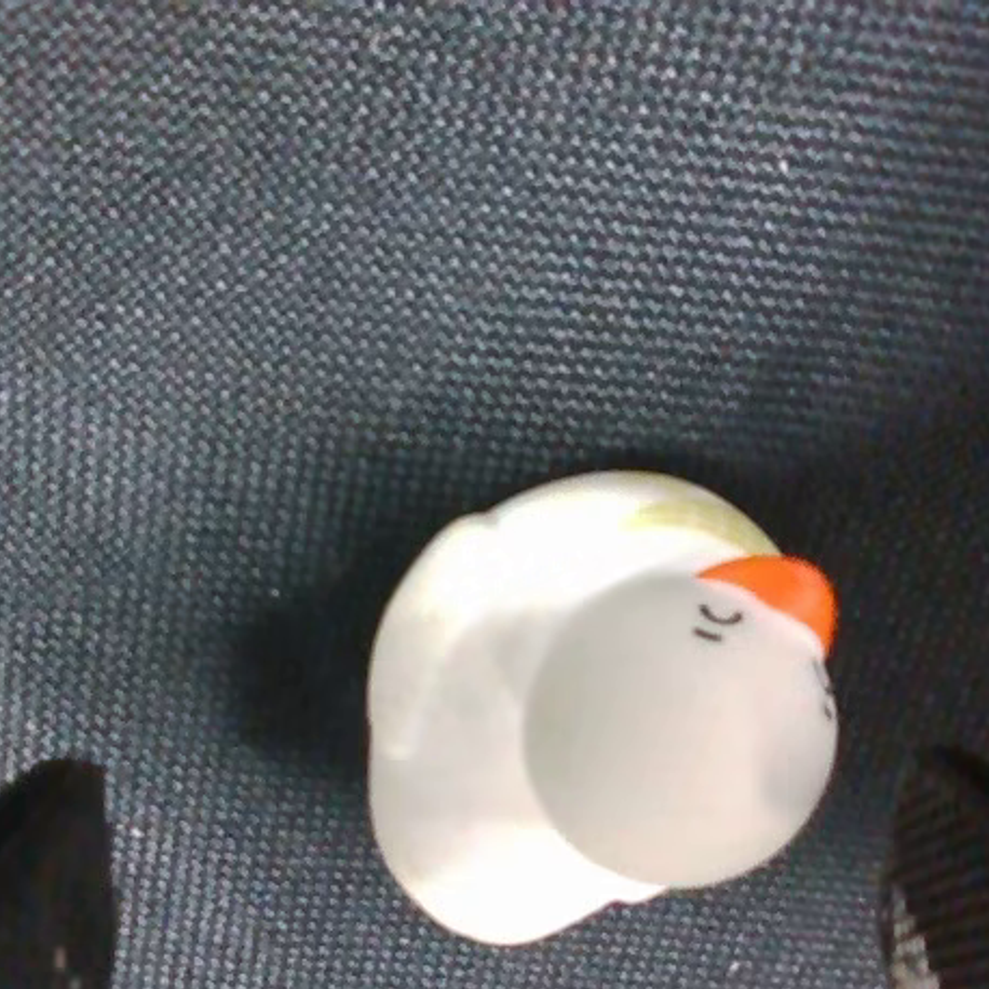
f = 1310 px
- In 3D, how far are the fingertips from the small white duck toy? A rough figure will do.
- 2 centimetres.
